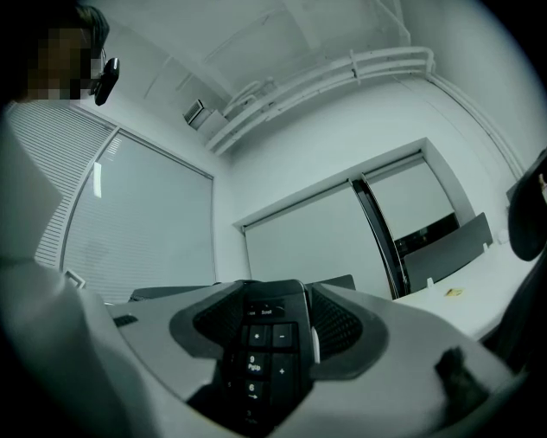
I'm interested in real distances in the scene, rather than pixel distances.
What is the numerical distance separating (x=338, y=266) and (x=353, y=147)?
616mm

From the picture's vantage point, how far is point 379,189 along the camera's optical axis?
21.98 inches

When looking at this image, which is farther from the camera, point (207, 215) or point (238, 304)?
point (207, 215)

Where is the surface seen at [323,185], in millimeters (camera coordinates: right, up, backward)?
(247, 165, -610)

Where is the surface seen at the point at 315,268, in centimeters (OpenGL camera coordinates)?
(22.5, -26.6, -65.4)

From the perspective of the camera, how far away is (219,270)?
73.8 cm

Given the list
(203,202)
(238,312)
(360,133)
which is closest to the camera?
(238,312)

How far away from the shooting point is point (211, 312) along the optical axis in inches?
2.50

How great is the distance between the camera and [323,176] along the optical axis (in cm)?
59.0

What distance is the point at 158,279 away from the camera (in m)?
0.606

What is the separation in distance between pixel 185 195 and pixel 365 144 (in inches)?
43.59

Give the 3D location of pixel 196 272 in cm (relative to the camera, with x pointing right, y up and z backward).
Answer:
(-54.4, -37.5, -81.2)

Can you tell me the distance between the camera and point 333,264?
2.081 ft

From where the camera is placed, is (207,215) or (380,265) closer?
(380,265)

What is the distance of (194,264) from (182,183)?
1.849ft

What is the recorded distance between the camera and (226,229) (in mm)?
768

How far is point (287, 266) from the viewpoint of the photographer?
685 mm

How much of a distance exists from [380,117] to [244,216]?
95.4cm

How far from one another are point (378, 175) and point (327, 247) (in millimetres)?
468

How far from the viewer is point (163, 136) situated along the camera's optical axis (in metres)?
0.607

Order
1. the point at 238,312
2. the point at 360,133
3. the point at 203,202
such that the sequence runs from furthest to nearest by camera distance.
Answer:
the point at 203,202 > the point at 360,133 > the point at 238,312

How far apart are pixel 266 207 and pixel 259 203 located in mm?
48
